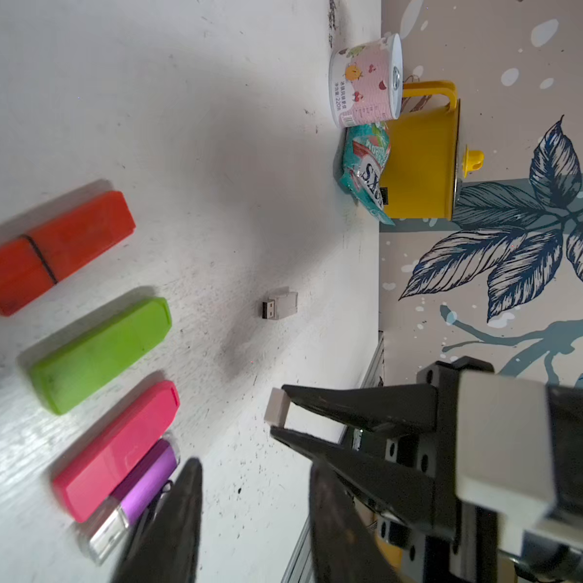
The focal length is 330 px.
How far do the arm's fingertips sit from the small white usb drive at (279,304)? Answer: 16.1 cm
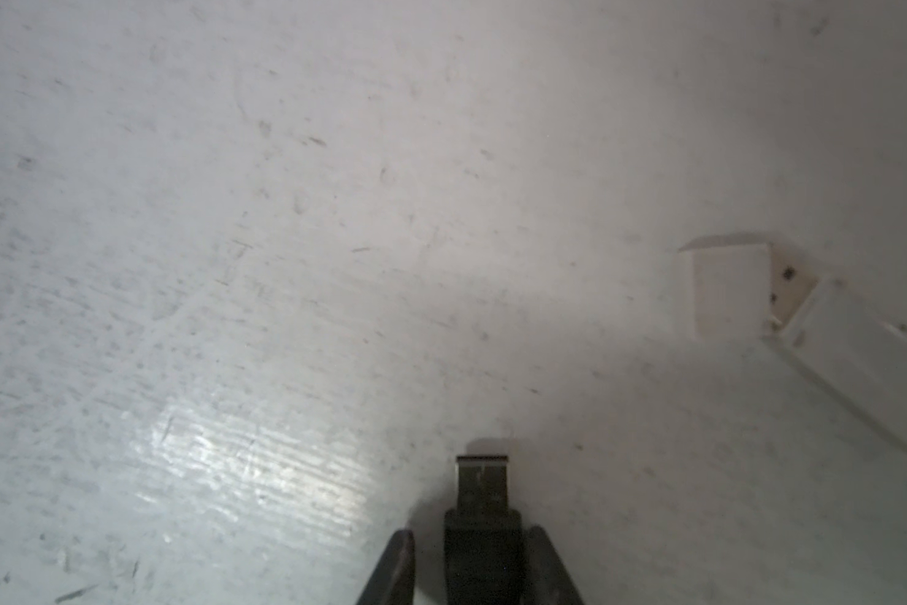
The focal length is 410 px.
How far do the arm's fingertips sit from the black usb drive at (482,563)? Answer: 0.7 cm
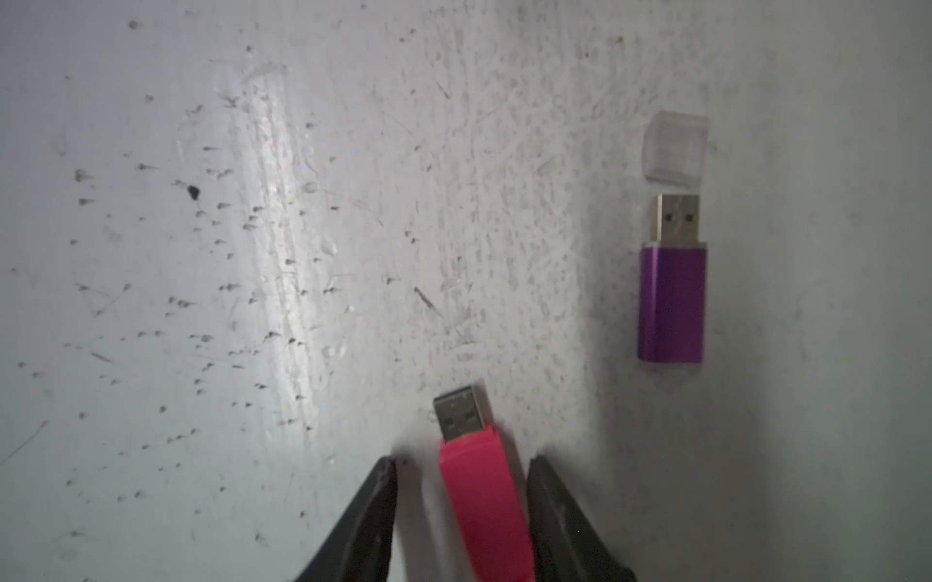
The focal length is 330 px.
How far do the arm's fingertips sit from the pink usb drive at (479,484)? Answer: 0.6 cm
